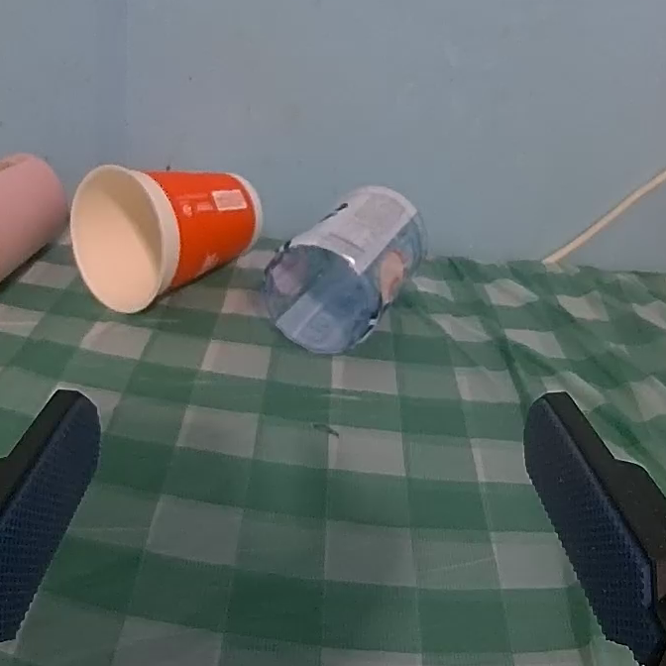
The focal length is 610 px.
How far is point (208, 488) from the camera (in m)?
0.24
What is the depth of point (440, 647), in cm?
18.7
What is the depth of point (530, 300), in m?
0.43
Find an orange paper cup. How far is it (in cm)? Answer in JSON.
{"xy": [176, 247], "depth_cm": 34.7}
